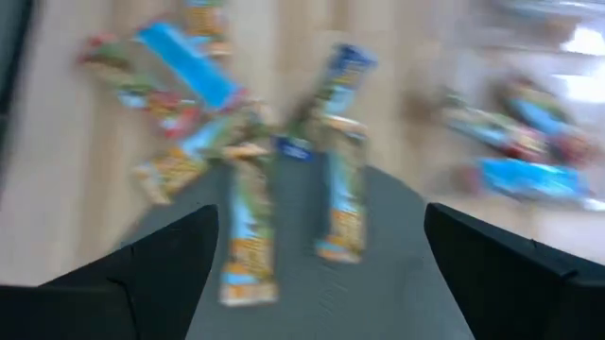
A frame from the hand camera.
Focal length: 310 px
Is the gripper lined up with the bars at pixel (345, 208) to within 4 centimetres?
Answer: nope
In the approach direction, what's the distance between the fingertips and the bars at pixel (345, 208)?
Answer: about 5.8 inches
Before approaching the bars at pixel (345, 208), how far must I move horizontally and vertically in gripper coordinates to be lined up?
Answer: 1.1 inches to the right, 2.8 inches down
